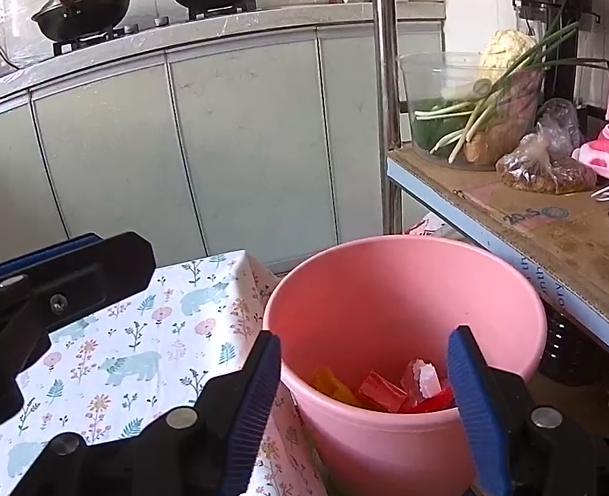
Operator: Estimate the camera's range to the pink bucket located at (402, 434). Report lengths in millimeters.
Robot: 235 millimetres
Operator: Determine whether the collected trash located at (394, 391) is positioned at a distance of less than 700 millimetres from the camera. (Y/N)
Robot: Y
Operator: How far away from the viewer does the spot at pixel (361, 487) sit? Report lengths in millimeters.
Robot: 323 millimetres
